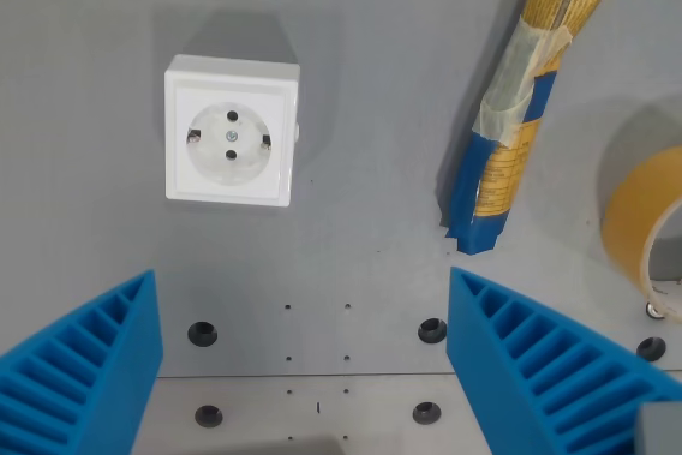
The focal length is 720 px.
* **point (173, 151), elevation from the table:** 4.7 cm
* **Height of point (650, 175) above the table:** 1.7 cm
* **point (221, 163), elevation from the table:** 3.7 cm
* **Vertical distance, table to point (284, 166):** 4.9 cm
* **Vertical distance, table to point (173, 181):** 4.7 cm
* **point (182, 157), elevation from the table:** 4.9 cm
